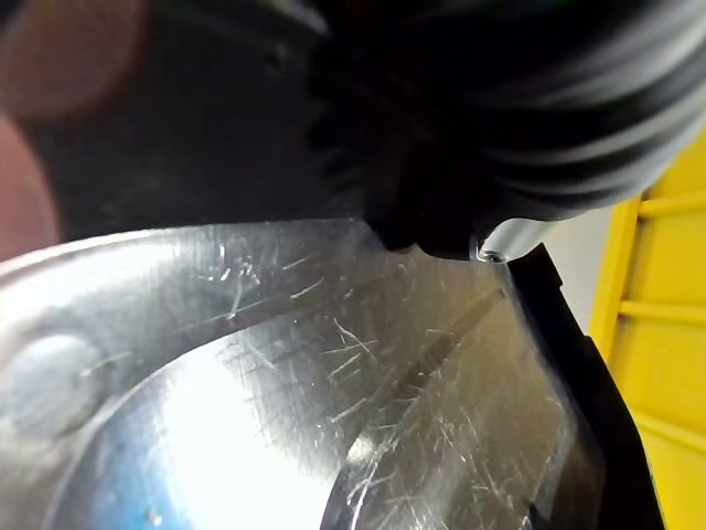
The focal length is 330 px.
From the camera's point of view, how much farther is the point at (535, 466) than the point at (67, 445) in meters? Return JSON. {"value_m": 0.068}
Does the point at (199, 396) appear deeper in the image than the point at (406, 432)? Return JSON. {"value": false}
The point at (156, 57) — depth in meters? Return JSON. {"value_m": 0.067}
Quick check: how far is the point at (199, 396) from the point at (92, 404) in meters? Return JSON. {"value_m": 0.020}
